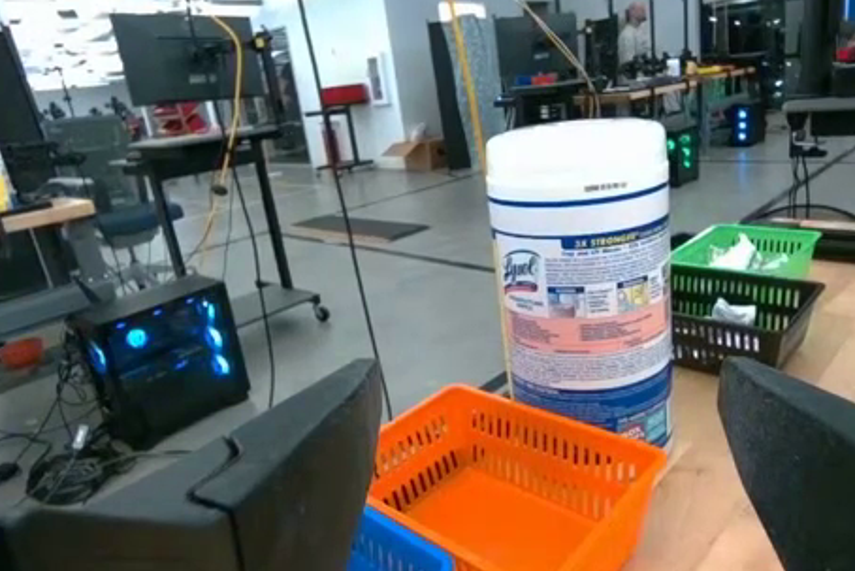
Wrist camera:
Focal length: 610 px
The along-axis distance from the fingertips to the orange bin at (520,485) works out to 21.3 centimetres.
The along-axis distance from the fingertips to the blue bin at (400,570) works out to 11.4 centimetres.
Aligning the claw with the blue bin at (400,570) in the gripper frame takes 5.1 centimetres to the left and 16.3 centimetres down.
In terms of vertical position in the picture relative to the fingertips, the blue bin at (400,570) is further down.
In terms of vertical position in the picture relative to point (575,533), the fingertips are further up.
